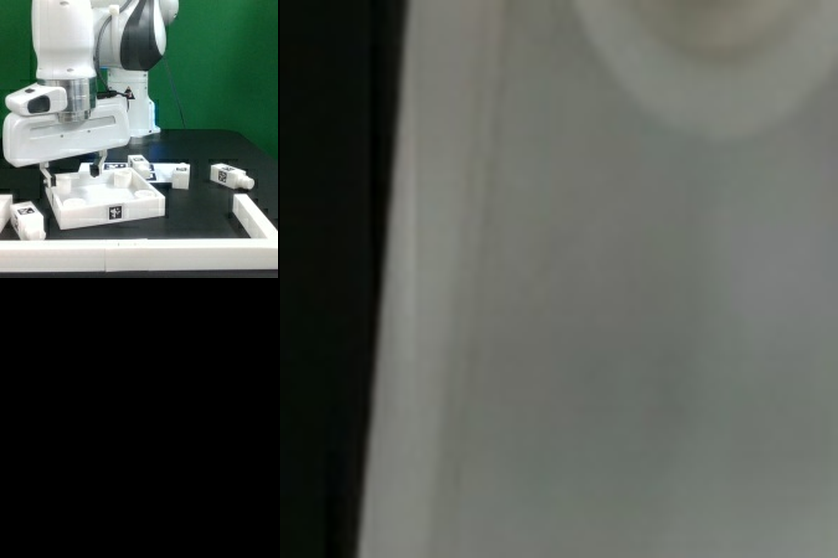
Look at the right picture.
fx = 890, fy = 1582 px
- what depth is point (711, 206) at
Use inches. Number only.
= 4.4
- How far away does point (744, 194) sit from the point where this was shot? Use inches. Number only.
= 4.4
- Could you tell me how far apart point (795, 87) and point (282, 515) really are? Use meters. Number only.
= 0.074
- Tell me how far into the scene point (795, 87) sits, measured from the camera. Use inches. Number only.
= 4.3
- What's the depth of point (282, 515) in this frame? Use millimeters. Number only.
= 122
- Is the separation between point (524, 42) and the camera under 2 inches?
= no
